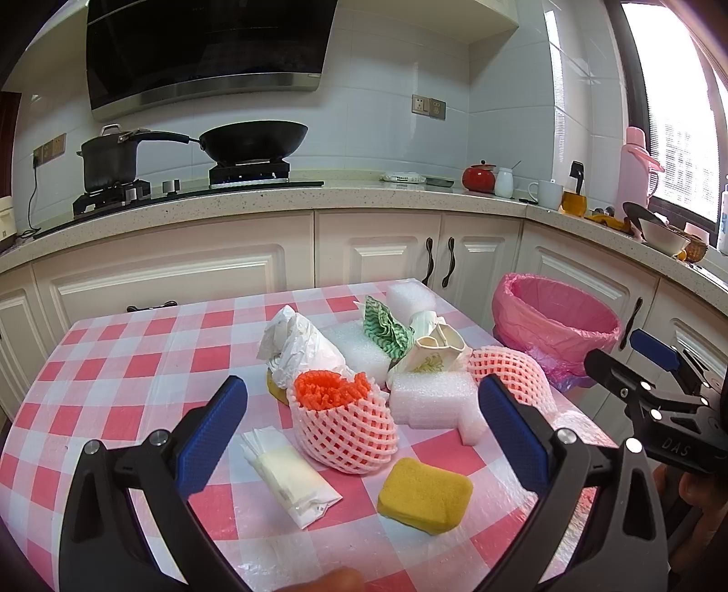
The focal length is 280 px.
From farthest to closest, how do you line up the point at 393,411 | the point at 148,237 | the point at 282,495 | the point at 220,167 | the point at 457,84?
1. the point at 457,84
2. the point at 220,167
3. the point at 148,237
4. the point at 393,411
5. the point at 282,495

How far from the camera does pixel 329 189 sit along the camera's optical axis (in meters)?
0.479

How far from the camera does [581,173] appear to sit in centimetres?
61.9

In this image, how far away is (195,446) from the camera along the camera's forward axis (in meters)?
0.068

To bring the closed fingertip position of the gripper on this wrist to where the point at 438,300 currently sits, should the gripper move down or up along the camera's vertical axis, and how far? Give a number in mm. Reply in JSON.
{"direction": "up", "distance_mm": 34}

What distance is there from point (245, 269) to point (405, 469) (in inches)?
18.12

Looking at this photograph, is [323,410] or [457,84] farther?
[457,84]

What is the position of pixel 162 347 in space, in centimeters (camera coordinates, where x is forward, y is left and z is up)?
(34.7, 30.7, -7.3)

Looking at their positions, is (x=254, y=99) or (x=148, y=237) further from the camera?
(x=254, y=99)

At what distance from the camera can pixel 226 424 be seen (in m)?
0.091

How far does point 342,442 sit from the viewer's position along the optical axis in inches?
7.80

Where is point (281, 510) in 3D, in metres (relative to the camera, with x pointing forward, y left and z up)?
(0.173, 0.065, -0.170)

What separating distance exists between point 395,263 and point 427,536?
0.541 meters

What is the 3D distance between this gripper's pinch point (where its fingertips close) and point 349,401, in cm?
8.1

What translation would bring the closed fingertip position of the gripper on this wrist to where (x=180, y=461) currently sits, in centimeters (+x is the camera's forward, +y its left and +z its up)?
(-7.1, 5.3, -1.3)

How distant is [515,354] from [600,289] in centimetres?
46.5

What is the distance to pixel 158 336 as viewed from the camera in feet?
1.221

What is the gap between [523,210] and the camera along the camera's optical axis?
65.5cm

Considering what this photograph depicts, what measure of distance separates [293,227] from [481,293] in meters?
0.554

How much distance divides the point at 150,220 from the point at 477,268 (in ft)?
2.542

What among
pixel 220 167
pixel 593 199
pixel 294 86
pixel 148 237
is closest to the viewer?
pixel 148 237

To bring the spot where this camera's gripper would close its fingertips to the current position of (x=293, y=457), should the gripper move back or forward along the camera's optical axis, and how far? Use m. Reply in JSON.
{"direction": "forward", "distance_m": 0.071}

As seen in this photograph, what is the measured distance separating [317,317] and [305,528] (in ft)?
1.098

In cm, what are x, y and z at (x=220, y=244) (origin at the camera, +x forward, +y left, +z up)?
(47.7, 26.9, 10.5)

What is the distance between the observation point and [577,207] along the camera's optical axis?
67.7 cm

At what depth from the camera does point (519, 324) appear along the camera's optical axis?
1.211ft
